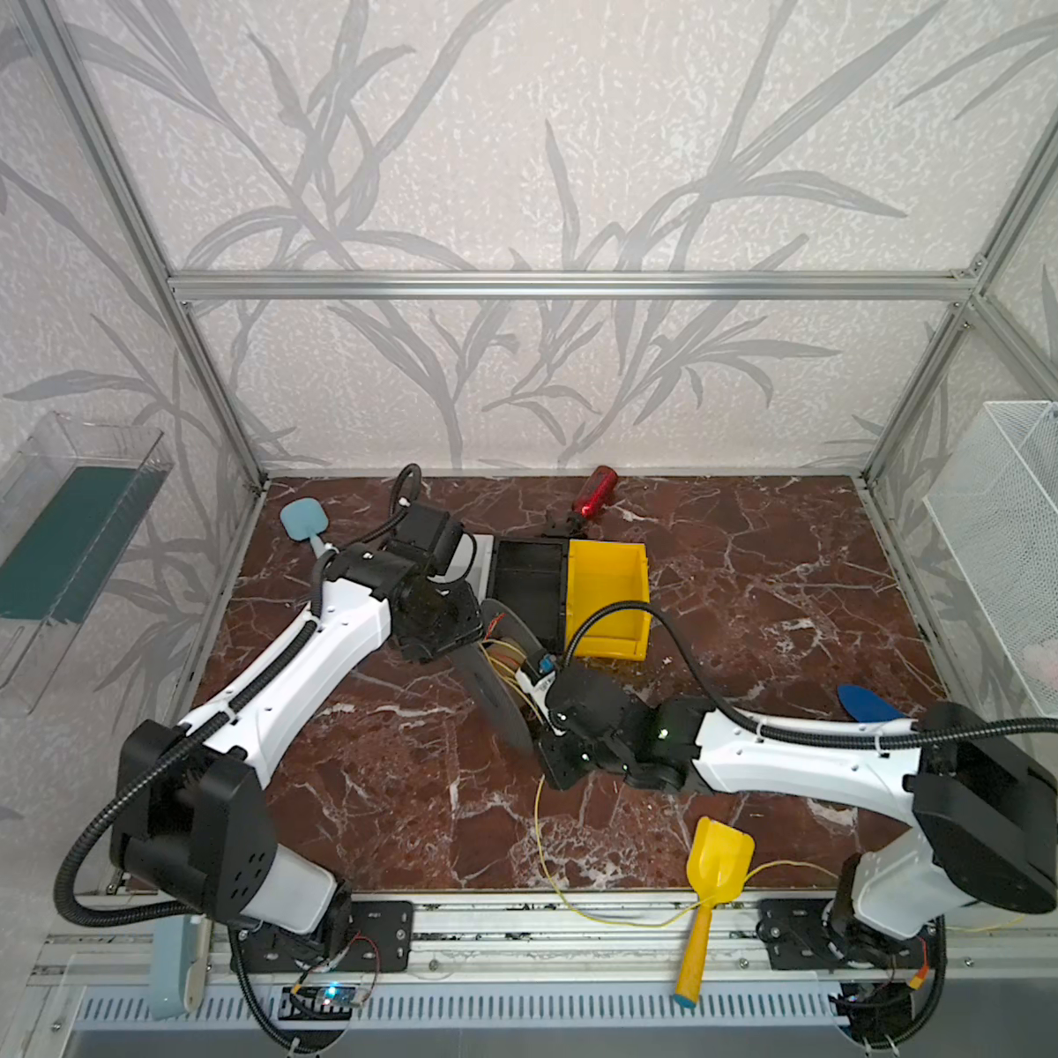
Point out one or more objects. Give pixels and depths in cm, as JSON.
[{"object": "red handled screwdriver", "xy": [600, 487], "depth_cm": 118.3}, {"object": "pink item in basket", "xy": [1050, 659], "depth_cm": 74.4}, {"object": "yellow plastic scoop", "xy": [719, 853], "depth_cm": 80.4}]
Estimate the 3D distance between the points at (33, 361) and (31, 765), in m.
0.461
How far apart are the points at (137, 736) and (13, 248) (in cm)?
60.7
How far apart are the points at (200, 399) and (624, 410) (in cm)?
73.1
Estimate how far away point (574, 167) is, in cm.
86.7
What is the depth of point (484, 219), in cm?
91.3
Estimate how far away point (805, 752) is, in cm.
51.4
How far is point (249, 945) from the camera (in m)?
0.737
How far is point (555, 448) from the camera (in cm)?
123.9
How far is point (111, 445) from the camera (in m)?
0.887
